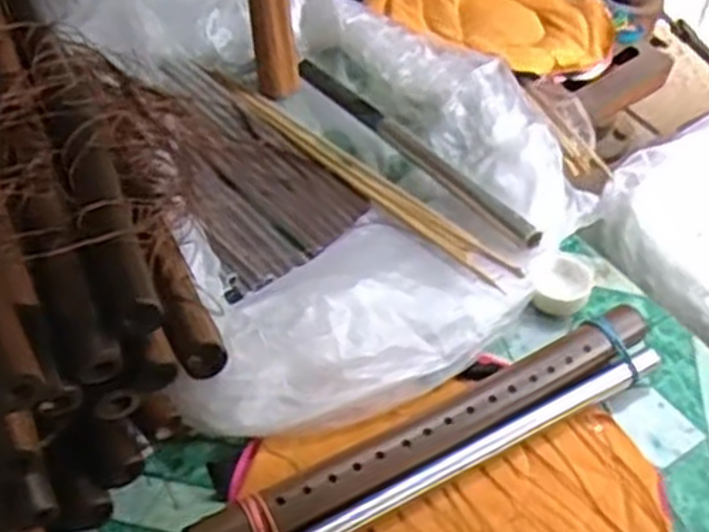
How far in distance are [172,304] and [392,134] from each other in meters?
0.218

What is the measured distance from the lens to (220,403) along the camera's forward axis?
1.330 ft

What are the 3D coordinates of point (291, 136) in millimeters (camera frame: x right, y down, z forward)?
(-36, -74, 556)

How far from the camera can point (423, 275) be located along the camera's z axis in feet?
1.486

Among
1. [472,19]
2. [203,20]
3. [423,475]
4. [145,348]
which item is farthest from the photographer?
[472,19]

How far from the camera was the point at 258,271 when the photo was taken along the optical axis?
46.3 cm

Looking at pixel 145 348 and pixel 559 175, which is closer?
pixel 145 348

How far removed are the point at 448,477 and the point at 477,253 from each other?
0.402ft

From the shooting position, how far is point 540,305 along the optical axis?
48.3 cm

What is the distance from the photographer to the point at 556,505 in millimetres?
402

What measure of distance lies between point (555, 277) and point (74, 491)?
0.251 metres

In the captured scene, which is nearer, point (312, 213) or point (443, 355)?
point (443, 355)

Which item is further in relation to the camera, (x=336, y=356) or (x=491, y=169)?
(x=491, y=169)

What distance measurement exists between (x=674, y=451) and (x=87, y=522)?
0.254m

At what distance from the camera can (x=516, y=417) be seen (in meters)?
0.422

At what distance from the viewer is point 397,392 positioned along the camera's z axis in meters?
0.432

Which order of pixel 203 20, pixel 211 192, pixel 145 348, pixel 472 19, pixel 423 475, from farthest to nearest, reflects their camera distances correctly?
pixel 472 19
pixel 203 20
pixel 211 192
pixel 423 475
pixel 145 348

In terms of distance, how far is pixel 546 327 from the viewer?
48.4 cm

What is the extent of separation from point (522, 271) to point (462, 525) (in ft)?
0.459

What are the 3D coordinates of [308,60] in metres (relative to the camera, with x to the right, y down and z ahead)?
(-0.029, -0.130, 0.614)

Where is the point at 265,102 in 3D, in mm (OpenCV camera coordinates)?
(-53, -97, 578)

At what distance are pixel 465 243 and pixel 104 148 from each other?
0.183m

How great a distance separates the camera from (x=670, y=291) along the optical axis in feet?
1.788
